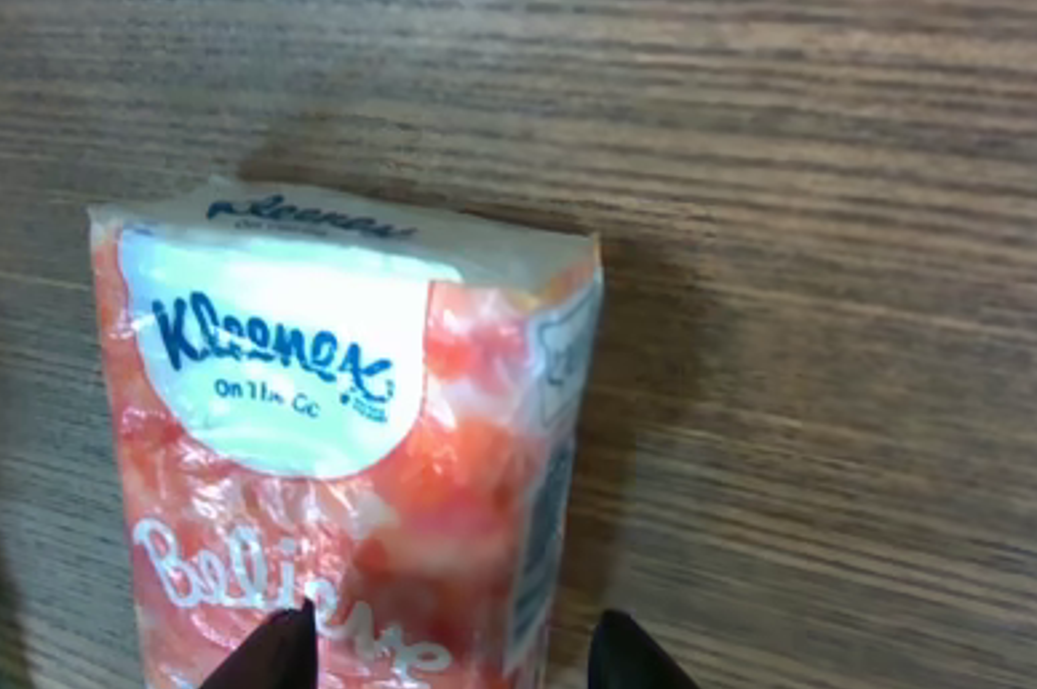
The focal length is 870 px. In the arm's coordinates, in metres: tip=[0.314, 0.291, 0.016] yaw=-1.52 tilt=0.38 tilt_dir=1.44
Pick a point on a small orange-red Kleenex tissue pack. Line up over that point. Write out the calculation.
Small orange-red Kleenex tissue pack: at (340, 498)
Going straight down, the gripper lands at: (455, 642)
Offset right in the picture ≈ -0.013 m
Offset up in the picture ≈ 0.016 m
Picture right, in the arm's axes = (cos(yaw), sin(yaw)) = (cos(-1.52), sin(-1.52)) = (0.051, -0.999)
Picture up, in the arm's axes = (-sin(yaw), cos(yaw)) = (0.999, 0.051)
Move = offset right × picture right + offset up × picture up = -0.013 × (0.051, -0.999) + 0.016 × (0.999, 0.051) = (0.015, 0.014) m
New position = tip + move = (0.314, 0.291) + (0.015, 0.014) = (0.329, 0.305) m
Distance to move = √(0.015² + 0.014²) = 0.021 m
Lined up already (within 0.02 m)? 0.021 ≥ 0.02, so no
